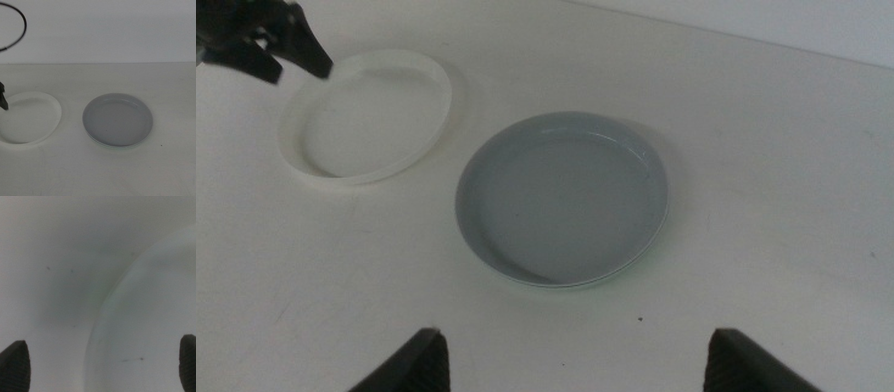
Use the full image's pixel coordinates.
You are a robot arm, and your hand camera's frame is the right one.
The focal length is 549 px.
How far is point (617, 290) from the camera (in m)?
0.435
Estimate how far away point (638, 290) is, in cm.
43.2
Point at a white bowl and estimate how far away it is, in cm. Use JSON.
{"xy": [368, 116], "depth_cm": 59.8}
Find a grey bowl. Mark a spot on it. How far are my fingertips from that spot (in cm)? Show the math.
Where the fingertips would meet: pixel (573, 370), depth ~ 11.9 cm
Grey bowl: pixel (563, 198), depth ~ 48.7 cm
Ahead = object depth - fingertip depth = 48.7 - 11.9 = 36.8 cm
Right of the fingertips ~ 1.3 cm
Down from the fingertips ~ -5.2 cm
Total distance = sqrt(ahead**2 + right**2 + down**2) = sqrt(36.8**2 + 1.3**2 + (-5.2)**2) = 37.2 cm
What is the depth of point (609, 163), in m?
0.501
